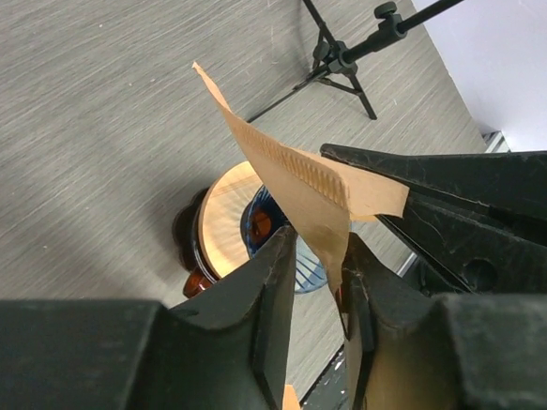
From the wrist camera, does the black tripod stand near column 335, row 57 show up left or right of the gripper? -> right
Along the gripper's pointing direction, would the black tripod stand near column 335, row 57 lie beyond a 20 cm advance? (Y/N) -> Y.
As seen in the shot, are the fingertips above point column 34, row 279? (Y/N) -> Y.
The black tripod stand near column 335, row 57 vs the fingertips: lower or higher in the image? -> Higher.
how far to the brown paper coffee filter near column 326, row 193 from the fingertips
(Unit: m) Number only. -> 0.043
